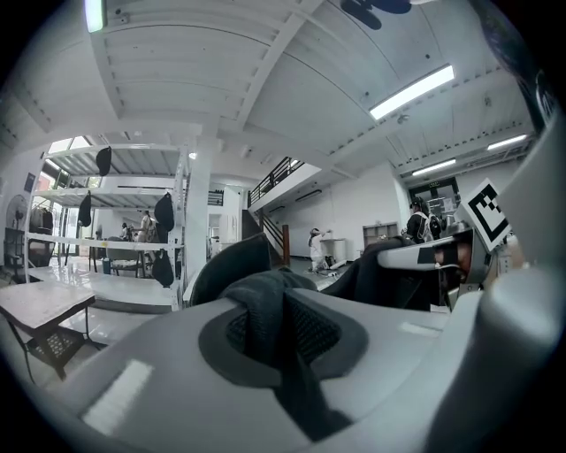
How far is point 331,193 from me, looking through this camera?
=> 405.2 centimeters
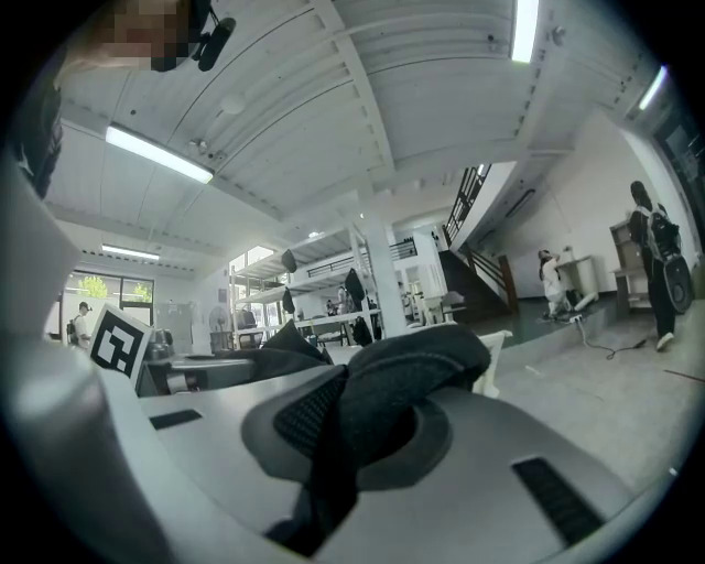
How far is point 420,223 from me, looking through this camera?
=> 707.0 centimeters
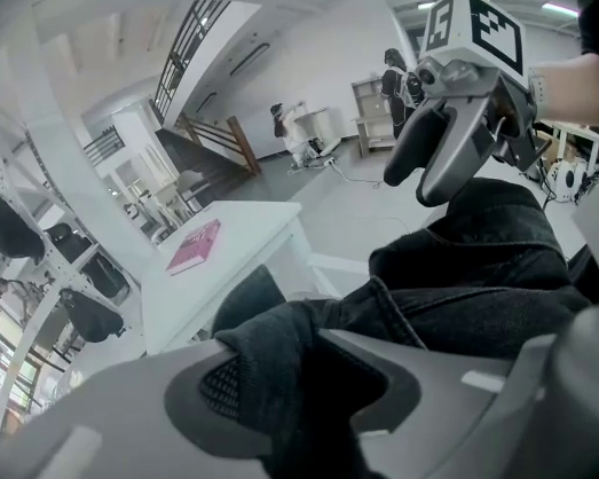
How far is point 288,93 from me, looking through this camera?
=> 293.7 centimeters
